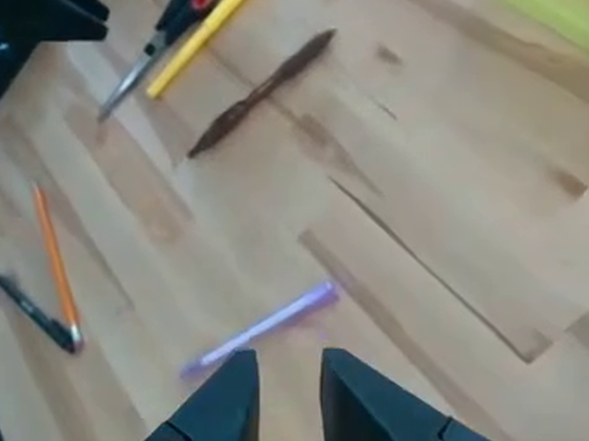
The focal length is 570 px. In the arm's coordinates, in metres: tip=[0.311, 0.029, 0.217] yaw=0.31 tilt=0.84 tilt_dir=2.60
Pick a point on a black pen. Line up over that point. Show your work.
Black pen: pixel (53, 328)
Spot straight below the gripper: (531, 405)
Error right in the image ~ -0.367 m
Error up in the image ~ 0.069 m
Image right, in the arm's axes = (cos(yaw), sin(yaw)) = (cos(0.31), sin(0.31)) = (0.952, 0.305)
Image up, in the arm's axes = (-sin(yaw), cos(yaw)) = (-0.305, 0.952)
Move = error right * image right + error up * image up = -0.367 * (0.952, 0.305) + 0.069 * (-0.305, 0.952) = (-0.370, -0.046) m
Goal = tip + move = (0.311, 0.029) + (-0.370, -0.046) = (-0.059, -0.017) m
Length of the move = sqrt((-0.370)**2 + (-0.046)**2) = 0.373 m
Lined up to begin with (within 0.02 m)? 0.373 >= 0.02, so no
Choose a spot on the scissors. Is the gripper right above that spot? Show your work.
Scissors: pixel (173, 23)
Spot straight below the gripper: (531, 405)
Error right in the image ~ -0.239 m
Error up in the image ~ 0.320 m
Image right, in the arm's axes = (cos(yaw), sin(yaw)) = (cos(0.31), sin(0.31)) = (0.952, 0.305)
Image up, in the arm's axes = (-sin(yaw), cos(yaw)) = (-0.305, 0.952)
Move = error right * image right + error up * image up = -0.239 * (0.952, 0.305) + 0.320 * (-0.305, 0.952) = (-0.325, 0.232) m
Goal = tip + move = (0.311, 0.029) + (-0.325, 0.232) = (-0.014, 0.261) m
Length of the move = sqrt((-0.325)**2 + 0.232**2) = 0.399 m
Lined up (within 0.02 m)? 0.399 >= 0.02, so no
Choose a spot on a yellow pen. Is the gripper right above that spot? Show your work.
Yellow pen: pixel (216, 16)
Spot straight below the gripper: (531, 405)
Error right in the image ~ -0.194 m
Error up in the image ~ 0.307 m
Image right, in the arm's axes = (cos(yaw), sin(yaw)) = (cos(0.31), sin(0.31)) = (0.952, 0.305)
Image up, in the arm's axes = (-sin(yaw), cos(yaw)) = (-0.305, 0.952)
Move = error right * image right + error up * image up = -0.194 * (0.952, 0.305) + 0.307 * (-0.305, 0.952) = (-0.278, 0.233) m
Goal = tip + move = (0.311, 0.029) + (-0.278, 0.233) = (0.033, 0.262) m
Length of the move = sqrt((-0.278)**2 + 0.233**2) = 0.363 m
Lined up (within 0.02 m)? 0.363 >= 0.02, so no
